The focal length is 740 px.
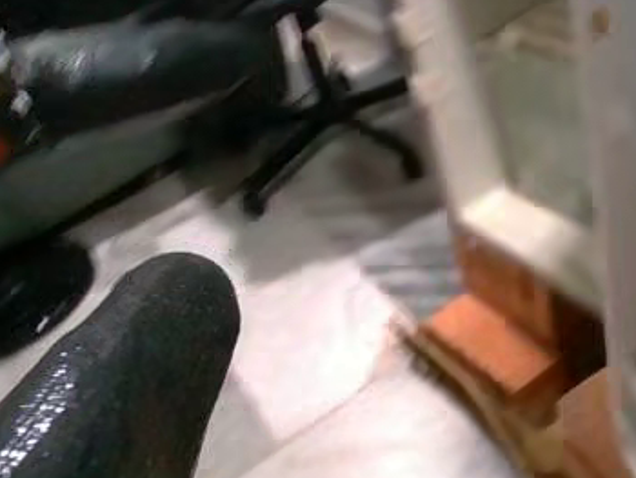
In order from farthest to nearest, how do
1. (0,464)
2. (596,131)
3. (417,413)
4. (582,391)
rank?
(417,413), (582,391), (596,131), (0,464)

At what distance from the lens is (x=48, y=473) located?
63 millimetres

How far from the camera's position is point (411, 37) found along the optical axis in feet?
2.75

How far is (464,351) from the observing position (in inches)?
41.63

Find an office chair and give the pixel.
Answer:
(318,84)

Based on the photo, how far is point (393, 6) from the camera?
2.713 feet

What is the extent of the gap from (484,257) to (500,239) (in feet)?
0.23

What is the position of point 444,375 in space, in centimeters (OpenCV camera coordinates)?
(19.4, 21.3, 111.7)

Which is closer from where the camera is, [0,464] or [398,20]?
[0,464]

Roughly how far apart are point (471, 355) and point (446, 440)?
0.13 m

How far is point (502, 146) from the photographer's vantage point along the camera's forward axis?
3.129 ft

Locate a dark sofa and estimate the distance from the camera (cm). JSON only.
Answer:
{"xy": [20, 68], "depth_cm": 24.4}

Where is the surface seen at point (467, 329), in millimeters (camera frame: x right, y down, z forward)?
(225, 138, 1085)

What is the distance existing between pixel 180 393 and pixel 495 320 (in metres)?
1.04

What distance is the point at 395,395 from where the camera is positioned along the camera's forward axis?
3.701 feet

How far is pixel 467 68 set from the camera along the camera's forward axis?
2.888 feet

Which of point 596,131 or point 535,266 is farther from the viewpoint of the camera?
point 535,266

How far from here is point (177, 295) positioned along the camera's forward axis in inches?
3.62
